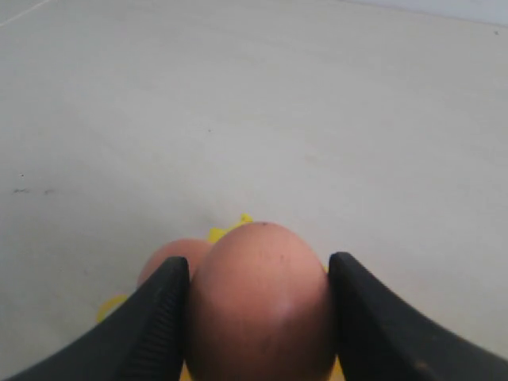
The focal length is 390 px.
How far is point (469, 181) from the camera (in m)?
0.239
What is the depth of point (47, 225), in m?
0.276
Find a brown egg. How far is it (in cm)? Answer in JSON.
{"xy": [262, 317], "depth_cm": 9.0}
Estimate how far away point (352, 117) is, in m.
0.297
